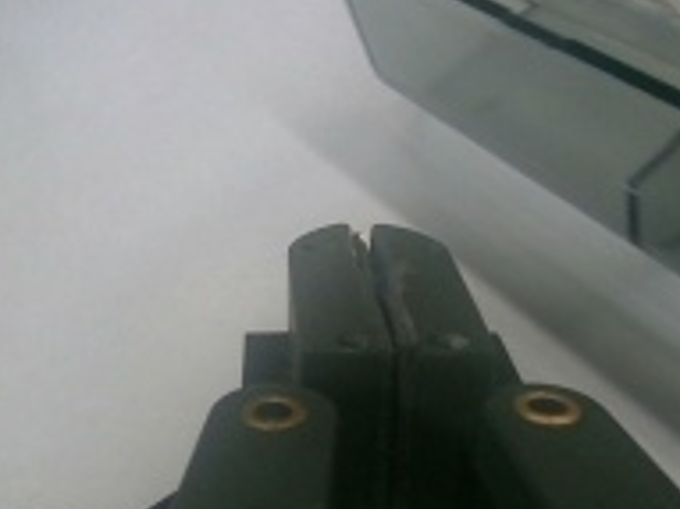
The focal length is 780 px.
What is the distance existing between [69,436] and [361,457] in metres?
0.076

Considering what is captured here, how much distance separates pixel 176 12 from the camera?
0.201 metres

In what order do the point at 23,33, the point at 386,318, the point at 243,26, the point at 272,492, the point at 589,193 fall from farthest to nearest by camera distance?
the point at 23,33, the point at 243,26, the point at 589,193, the point at 386,318, the point at 272,492

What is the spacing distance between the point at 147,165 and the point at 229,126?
0.067ft

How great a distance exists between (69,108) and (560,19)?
13.7 centimetres

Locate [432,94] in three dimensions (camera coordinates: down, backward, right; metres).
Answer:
(-0.027, -0.134, 0.015)

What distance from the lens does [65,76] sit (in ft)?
0.662

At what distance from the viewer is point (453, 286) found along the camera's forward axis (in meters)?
0.093

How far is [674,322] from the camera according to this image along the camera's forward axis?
4.46 inches

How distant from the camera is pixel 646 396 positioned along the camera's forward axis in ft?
0.355

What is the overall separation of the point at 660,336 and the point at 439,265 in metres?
0.038

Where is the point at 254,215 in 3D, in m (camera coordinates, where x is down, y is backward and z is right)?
(-0.008, -0.152, -0.017)

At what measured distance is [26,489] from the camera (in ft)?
0.429

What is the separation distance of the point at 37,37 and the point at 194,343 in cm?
12.5

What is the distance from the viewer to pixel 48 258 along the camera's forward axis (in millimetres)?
163

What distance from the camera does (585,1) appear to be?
0.090 m

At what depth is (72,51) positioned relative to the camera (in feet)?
0.679

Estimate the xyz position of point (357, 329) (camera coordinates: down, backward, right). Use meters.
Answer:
(0.008, -0.083, 0.002)

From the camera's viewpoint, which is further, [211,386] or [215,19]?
[215,19]

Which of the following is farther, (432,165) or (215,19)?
(215,19)

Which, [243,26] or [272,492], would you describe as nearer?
[272,492]

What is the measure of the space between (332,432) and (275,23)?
0.446 feet

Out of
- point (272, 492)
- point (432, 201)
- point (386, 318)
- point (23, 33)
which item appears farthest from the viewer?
point (23, 33)
